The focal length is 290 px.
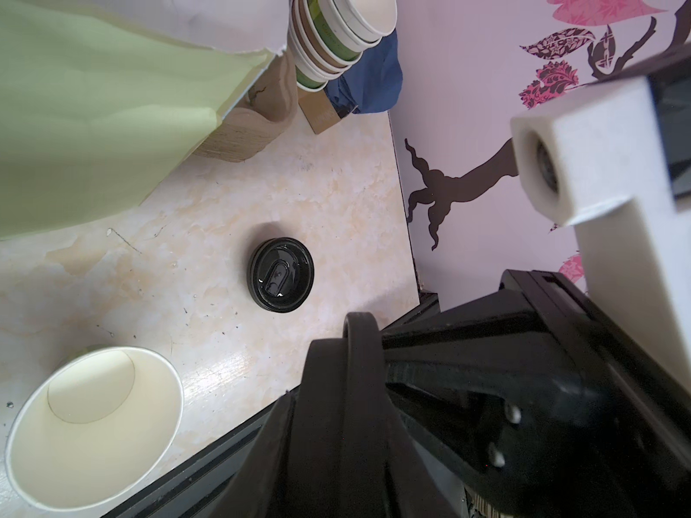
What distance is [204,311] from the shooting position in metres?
0.329

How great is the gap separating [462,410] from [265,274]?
282mm

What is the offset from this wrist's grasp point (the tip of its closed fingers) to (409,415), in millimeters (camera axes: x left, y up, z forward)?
(-32, -14, 30)

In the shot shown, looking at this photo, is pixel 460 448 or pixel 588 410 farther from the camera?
pixel 460 448

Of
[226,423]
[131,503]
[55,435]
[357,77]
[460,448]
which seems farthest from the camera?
[357,77]

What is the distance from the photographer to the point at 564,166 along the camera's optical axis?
7.7 cm

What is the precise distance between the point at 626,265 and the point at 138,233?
0.354 m

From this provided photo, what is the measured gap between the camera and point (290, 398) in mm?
89

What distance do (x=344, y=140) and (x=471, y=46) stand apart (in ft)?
1.014

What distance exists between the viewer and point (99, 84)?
0.087m

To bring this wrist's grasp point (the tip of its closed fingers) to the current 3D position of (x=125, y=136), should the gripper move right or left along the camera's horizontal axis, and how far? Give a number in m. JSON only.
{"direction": "left", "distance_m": 0.084}

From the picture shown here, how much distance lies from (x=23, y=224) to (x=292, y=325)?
0.293m

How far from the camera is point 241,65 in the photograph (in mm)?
100

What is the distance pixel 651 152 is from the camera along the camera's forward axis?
71 millimetres

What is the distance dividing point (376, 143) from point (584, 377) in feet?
1.827

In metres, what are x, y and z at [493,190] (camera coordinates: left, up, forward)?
(-0.294, 0.130, 0.591)

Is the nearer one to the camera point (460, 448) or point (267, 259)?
point (460, 448)

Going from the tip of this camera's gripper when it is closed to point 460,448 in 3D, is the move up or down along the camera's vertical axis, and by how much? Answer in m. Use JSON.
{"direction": "down", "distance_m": 0.024}

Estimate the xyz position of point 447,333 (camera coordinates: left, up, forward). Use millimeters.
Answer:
(-41, -28, 122)

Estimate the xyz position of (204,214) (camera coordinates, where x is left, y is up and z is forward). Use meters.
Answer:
(0.168, 0.050, 0.333)

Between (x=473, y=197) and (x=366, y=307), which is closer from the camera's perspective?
(x=366, y=307)

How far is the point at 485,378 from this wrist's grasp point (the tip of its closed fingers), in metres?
0.053

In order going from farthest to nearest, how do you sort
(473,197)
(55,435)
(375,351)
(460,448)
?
(473,197) > (55,435) > (460,448) > (375,351)

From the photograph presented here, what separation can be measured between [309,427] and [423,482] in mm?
27

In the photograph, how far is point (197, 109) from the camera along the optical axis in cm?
12.2

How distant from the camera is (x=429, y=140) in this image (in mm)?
654

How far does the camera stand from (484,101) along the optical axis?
567 mm
